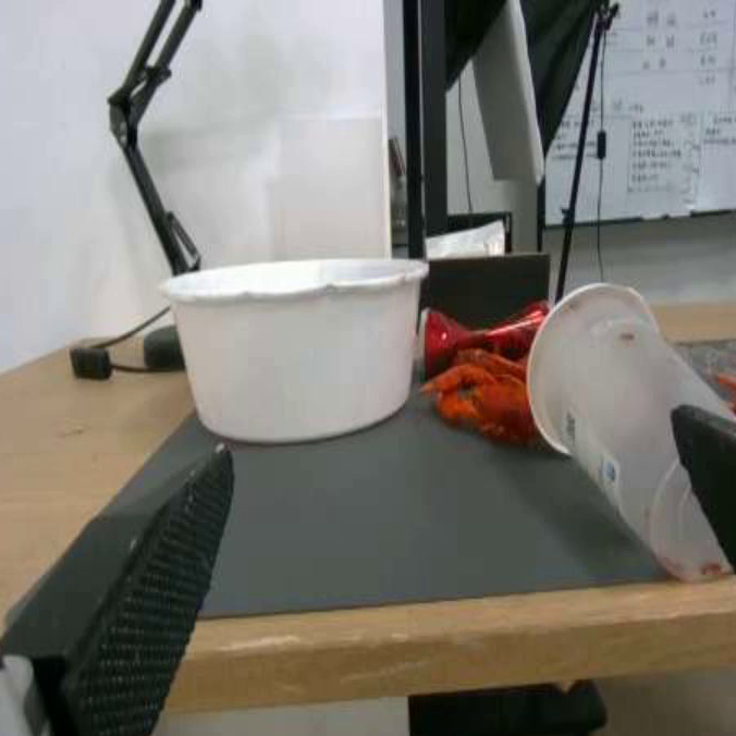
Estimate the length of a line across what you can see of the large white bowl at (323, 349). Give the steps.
True size ~ 17.7 cm
Opposite edges: (184, 357), (413, 344)
Size in the image = sqrt((413 - 184)**2 + (357 - 344)**2) = 229 px
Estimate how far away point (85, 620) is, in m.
0.070
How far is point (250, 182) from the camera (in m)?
0.796
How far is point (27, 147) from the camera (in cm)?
77.8
